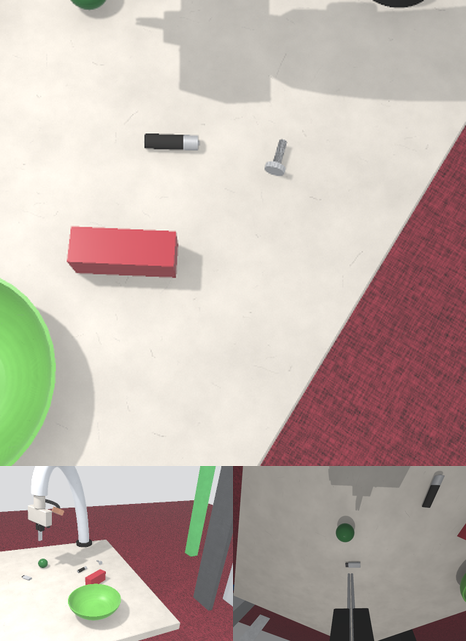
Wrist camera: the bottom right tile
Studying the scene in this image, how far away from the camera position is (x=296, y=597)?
16.51 inches

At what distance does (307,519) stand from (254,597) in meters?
0.488

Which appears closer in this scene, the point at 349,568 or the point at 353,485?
the point at 353,485

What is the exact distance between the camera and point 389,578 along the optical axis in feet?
1.023

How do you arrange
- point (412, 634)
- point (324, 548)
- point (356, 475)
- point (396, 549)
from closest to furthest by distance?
1. point (356, 475)
2. point (396, 549)
3. point (324, 548)
4. point (412, 634)

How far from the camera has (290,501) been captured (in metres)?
0.225

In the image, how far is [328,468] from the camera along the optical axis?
188 millimetres

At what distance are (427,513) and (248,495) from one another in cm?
40.1

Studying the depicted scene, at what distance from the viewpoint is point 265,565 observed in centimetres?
34.1

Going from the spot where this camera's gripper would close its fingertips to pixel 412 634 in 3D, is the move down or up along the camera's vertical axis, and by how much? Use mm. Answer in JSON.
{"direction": "down", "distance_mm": 1208}

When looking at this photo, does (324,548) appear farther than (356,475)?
Yes

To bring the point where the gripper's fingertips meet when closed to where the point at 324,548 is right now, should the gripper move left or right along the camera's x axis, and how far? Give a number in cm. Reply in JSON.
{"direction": "left", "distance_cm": 7.2}

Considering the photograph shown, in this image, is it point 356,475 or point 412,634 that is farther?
point 412,634

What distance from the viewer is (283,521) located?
251 mm

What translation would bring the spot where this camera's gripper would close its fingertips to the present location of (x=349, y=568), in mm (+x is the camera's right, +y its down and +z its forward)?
(-1, 14, 179)

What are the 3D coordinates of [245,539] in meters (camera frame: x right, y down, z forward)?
(-0.308, -0.042, 0.292)

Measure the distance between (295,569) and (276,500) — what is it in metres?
0.207

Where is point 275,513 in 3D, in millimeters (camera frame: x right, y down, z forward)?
(-180, -98, 243)

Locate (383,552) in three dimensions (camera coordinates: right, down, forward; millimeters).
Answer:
(92, -2, 267)

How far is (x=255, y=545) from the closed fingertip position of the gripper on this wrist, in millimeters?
337

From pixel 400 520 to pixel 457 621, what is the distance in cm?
265.1

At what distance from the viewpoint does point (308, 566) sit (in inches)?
12.64

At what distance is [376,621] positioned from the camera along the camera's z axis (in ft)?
1.483

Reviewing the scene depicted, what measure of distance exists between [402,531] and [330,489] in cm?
18.3

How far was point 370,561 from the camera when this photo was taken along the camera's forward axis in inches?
11.25

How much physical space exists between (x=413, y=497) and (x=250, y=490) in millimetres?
349

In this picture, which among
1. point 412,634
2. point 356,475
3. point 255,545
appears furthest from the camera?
point 412,634
